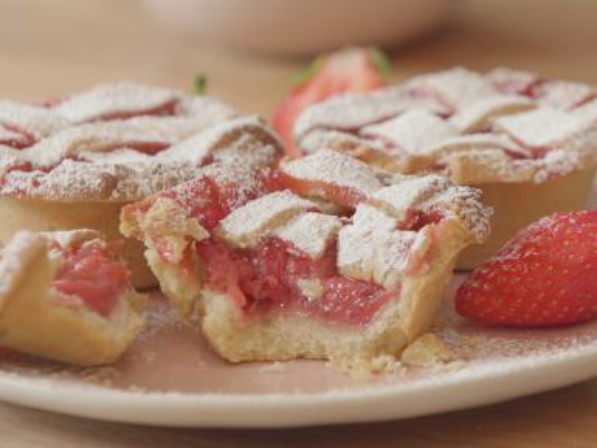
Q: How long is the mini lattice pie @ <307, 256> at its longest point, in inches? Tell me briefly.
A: Measured along its longest side, the mini lattice pie @ <307, 256> is about 2.7 inches.
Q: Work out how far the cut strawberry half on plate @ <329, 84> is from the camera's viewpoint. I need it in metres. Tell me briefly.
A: The distance from the camera to the cut strawberry half on plate @ <329, 84> is 0.590 metres.
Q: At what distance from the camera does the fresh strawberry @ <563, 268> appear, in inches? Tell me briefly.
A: From the lens, the fresh strawberry @ <563, 268> is about 19.2 inches away.
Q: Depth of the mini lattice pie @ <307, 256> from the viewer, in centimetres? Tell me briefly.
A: The mini lattice pie @ <307, 256> lies at roughly 48.1 centimetres from the camera.
